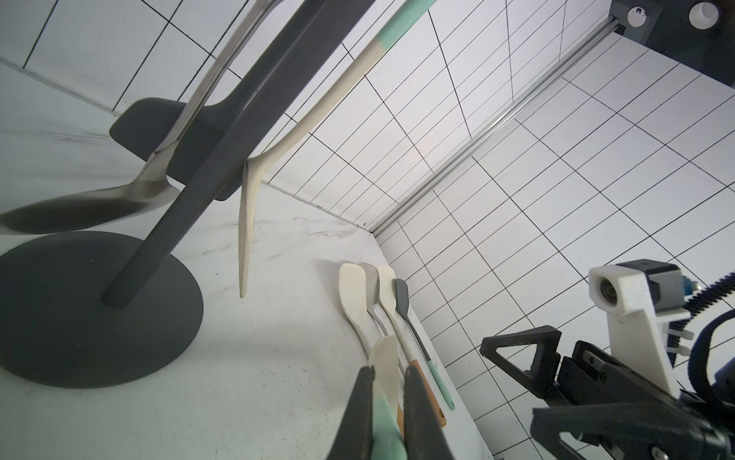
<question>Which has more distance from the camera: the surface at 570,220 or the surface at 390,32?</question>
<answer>The surface at 570,220 is deeper.</answer>
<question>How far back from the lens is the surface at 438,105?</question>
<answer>I'd say 0.67 meters.</answer>
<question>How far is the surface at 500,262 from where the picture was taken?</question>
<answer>The surface at 500,262 sits about 0.74 meters away.</answer>
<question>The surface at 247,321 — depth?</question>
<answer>It's about 0.32 meters away.</answer>
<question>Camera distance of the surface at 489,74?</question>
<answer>I'd say 0.67 meters.</answer>
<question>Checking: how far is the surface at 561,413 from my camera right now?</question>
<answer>0.16 meters, roughly.</answer>
